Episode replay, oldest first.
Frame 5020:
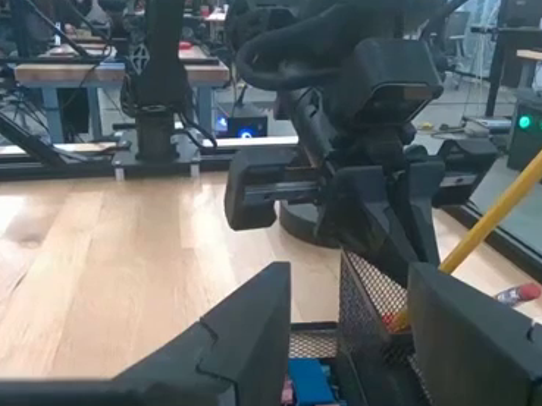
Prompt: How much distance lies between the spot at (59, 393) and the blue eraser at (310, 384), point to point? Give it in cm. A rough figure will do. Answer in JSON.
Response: {"value_cm": 29}

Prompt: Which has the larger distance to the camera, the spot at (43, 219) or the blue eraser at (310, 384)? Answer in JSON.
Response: {"value": "spot at (43, 219)"}

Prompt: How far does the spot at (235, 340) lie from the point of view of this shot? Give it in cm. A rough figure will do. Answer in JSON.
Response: {"value_cm": 7}

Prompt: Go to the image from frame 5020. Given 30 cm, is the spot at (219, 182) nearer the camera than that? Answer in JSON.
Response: {"value": false}

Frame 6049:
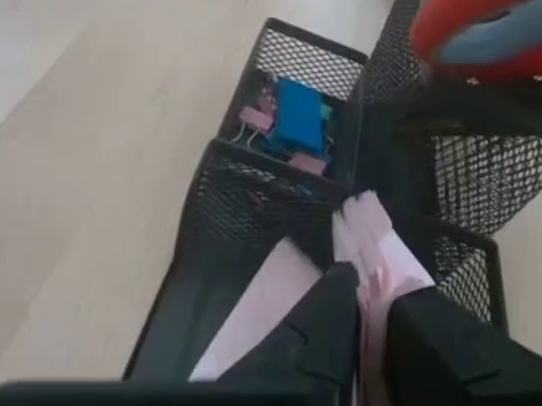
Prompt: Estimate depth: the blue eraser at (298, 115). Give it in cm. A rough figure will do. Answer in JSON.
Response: {"value_cm": 22}

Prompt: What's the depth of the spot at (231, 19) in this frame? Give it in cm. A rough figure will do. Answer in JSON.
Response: {"value_cm": 29}

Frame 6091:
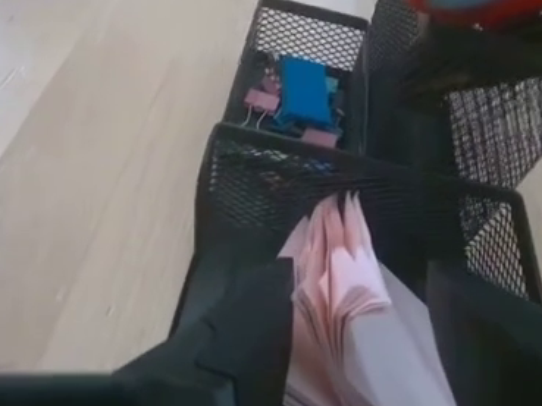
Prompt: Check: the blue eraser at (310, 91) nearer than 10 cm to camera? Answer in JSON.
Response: {"value": false}

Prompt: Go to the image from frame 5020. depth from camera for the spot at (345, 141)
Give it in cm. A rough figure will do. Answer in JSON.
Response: {"value_cm": 28}

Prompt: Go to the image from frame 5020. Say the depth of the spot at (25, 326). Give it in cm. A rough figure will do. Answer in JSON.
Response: {"value_cm": 39}

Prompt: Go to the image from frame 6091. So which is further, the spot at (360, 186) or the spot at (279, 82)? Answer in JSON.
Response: {"value": "spot at (279, 82)"}

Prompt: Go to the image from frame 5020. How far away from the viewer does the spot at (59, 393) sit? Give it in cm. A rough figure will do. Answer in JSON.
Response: {"value_cm": 4}

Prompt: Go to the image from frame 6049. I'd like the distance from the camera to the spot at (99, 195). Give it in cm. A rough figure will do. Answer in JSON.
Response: {"value_cm": 19}

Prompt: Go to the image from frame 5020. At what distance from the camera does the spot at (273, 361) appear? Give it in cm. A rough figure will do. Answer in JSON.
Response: {"value_cm": 8}

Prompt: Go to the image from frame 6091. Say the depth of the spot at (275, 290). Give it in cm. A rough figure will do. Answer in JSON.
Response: {"value_cm": 9}

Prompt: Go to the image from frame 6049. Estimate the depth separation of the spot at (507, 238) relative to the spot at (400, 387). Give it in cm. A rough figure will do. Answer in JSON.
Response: {"value_cm": 15}

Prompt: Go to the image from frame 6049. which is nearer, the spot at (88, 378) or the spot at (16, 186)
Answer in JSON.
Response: {"value": "spot at (88, 378)"}

